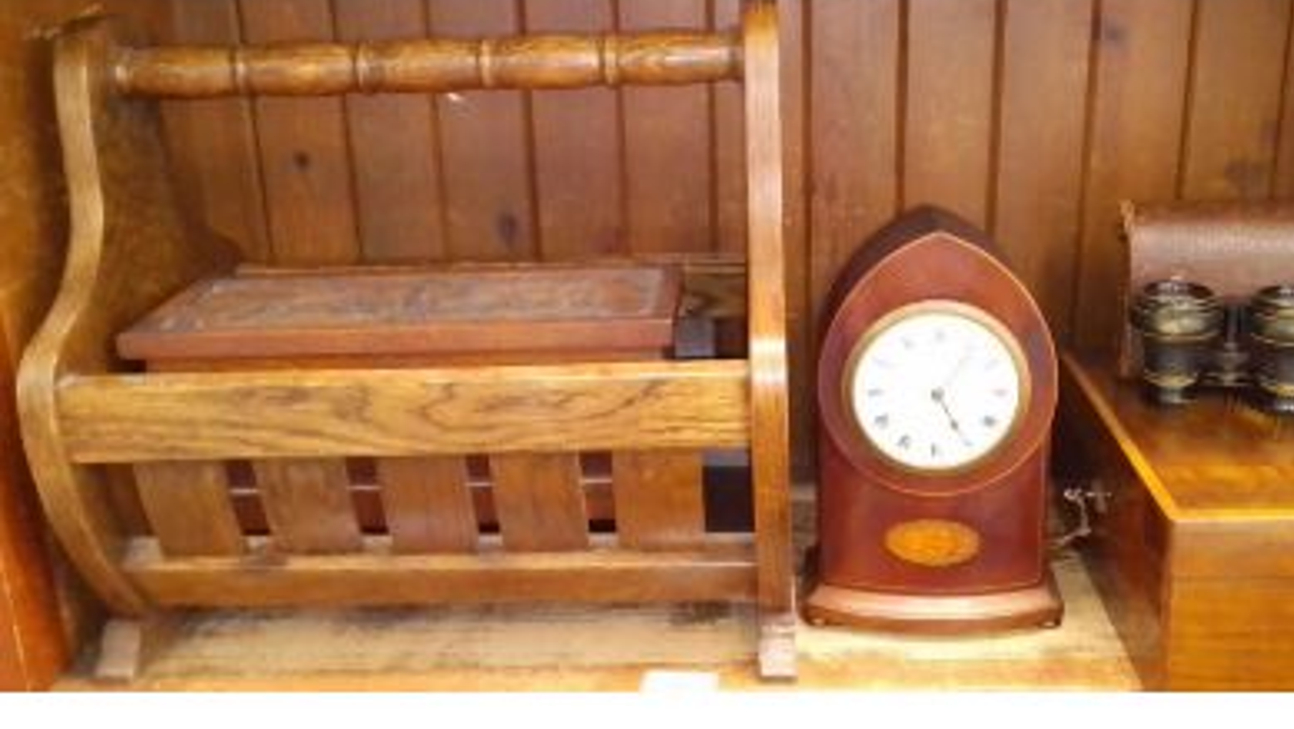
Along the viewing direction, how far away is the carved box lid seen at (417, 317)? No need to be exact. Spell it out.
Ninety-six centimetres.

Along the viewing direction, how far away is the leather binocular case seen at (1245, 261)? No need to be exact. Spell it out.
One hundred seven centimetres.

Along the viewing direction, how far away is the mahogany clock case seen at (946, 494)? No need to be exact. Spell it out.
One hundred centimetres.

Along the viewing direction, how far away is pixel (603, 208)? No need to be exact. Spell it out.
One hundred sixteen centimetres.

